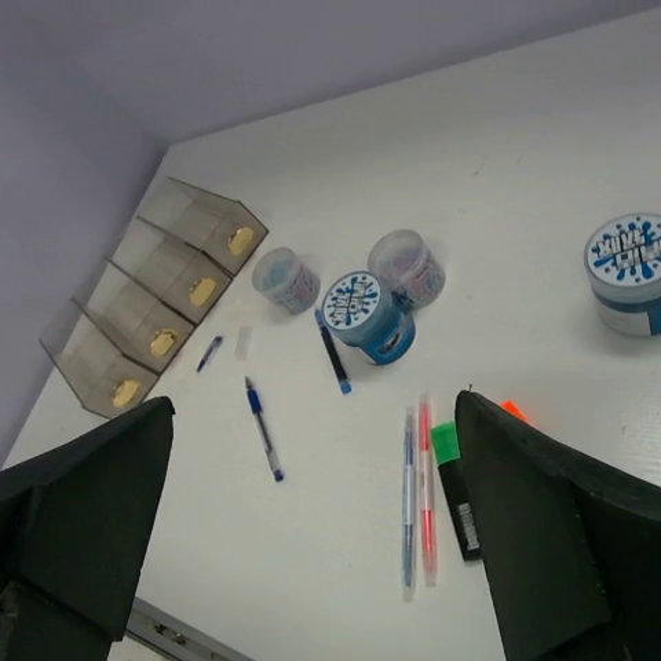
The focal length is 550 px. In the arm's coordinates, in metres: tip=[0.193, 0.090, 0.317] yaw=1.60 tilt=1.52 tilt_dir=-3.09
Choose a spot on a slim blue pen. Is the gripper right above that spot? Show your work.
Slim blue pen: pixel (408, 557)
Spot straight below the gripper: (563, 593)
Error right in the picture ~ -0.107 m
Error up in the picture ~ 0.038 m
Picture right, in the arm's axes = (cos(yaw), sin(yaw)) = (cos(1.60), sin(1.60)) = (-0.029, 1.000)
Picture up, in the arm's axes = (-sin(yaw), cos(yaw)) = (-1.000, -0.029)
Move = error right * picture right + error up * picture up = -0.107 * (-0.029, 1.000) + 0.038 * (-1.000, -0.029) = (-0.035, -0.108) m
Goal = tip + move = (0.193, 0.090) + (-0.035, -0.108) = (0.158, -0.018) m
Length of the move = sqrt((-0.035)**2 + (-0.108)**2) = 0.114 m
Lined up (within 0.02 m)? 0.114 >= 0.02, so no
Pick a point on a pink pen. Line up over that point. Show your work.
Pink pen: pixel (427, 478)
Spot straight below the gripper: (563, 593)
Error right in the picture ~ -0.082 m
Error up in the picture ~ 0.095 m
Picture right, in the arm's axes = (cos(yaw), sin(yaw)) = (cos(1.60), sin(1.60)) = (-0.029, 1.000)
Picture up, in the arm's axes = (-sin(yaw), cos(yaw)) = (-1.000, -0.029)
Move = error right * picture right + error up * picture up = -0.082 * (-0.029, 1.000) + 0.095 * (-1.000, -0.029) = (-0.093, -0.085) m
Goal = tip + move = (0.193, 0.090) + (-0.093, -0.085) = (0.100, 0.005) m
Length of the move = sqrt((-0.093)**2 + (-0.085)**2) = 0.126 m
Already lined up (within 0.02 m)? 0.126 >= 0.02, so no
